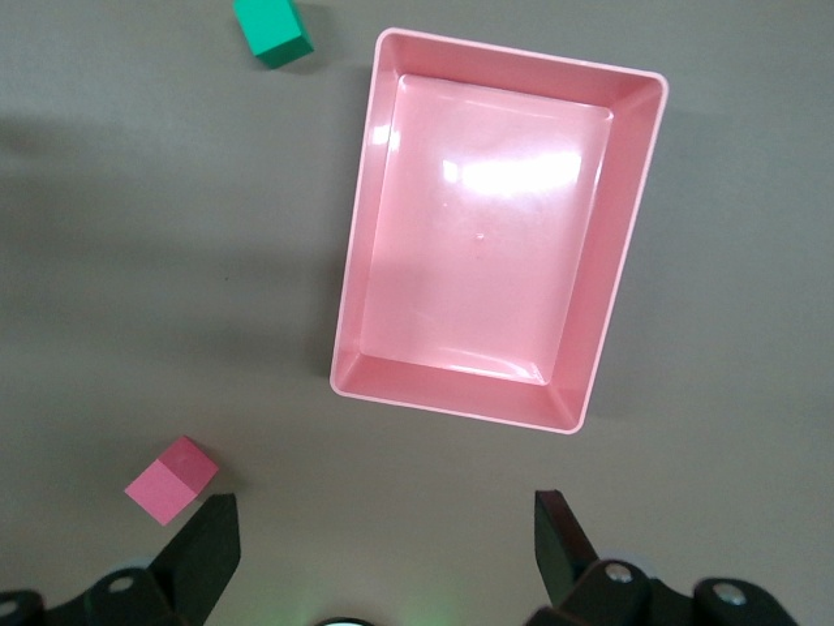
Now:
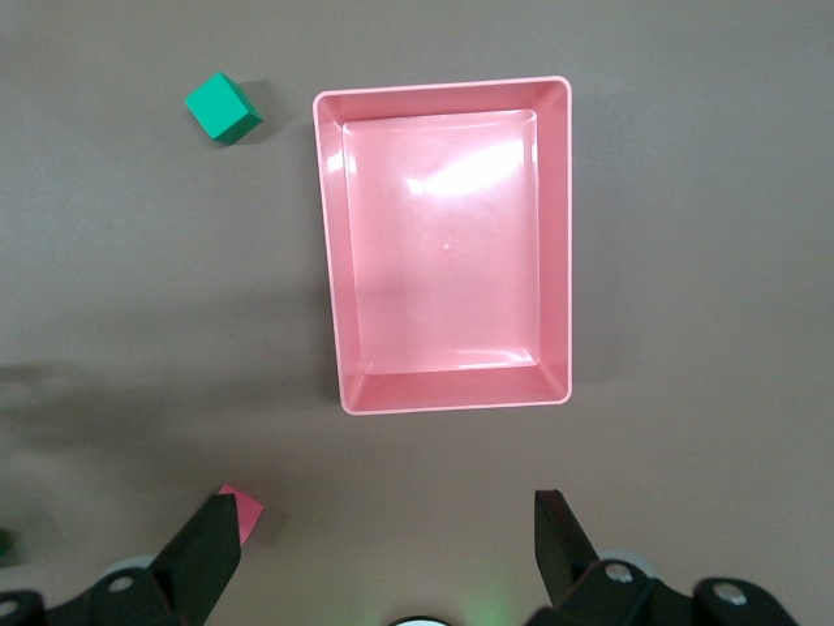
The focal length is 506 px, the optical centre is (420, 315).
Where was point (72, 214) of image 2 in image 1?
[79, 104]
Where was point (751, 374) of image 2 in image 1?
[767, 447]
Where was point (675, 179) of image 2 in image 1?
[742, 221]
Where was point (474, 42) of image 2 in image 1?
[566, 19]
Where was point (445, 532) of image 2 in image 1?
[405, 538]
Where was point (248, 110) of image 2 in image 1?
[301, 32]
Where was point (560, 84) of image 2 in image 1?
[657, 83]
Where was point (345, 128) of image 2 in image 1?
[403, 81]
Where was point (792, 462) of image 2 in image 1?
[786, 547]
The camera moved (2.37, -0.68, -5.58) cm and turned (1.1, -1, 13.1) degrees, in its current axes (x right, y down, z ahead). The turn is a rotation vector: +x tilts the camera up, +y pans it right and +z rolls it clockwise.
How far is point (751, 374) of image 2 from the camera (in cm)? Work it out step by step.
Same point in image 1: (767, 447)
Lens distortion: small
Without the rotation = (767, 447) rotated by (-1.1, 1, -13.1) degrees = (804, 374)
Shift in x = 804 − 751 = 53 px
Pixels from centre = 804 − 420 = 384 px
Depth = (focal length × move right − pixels from centre × move ahead) / shift = (506 × 2.37 − 384 × (-5.58)) / 53 = (1199.22 − (-2142.72)) / 53 = 3341.94 / 53 = 63.1 cm
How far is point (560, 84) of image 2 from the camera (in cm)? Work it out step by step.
Same point in image 1: (657, 83)
Lens distortion: small
Without the rotation = (657, 83) rotated by (-1.1, 1, -13.1) degrees = (608, 45)
Shift in x = 608 − 560 = 48 px
Pixels from centre = 608 − 420 = 188 px
Depth = (focal length × move right − pixels from centre × move ahead) / shift = (506 × 2.37 − 188 × (-5.58)) / 48 = (1199.22 − (-1049.04)) / 48 = 2248.26 / 48 = 46.8 cm
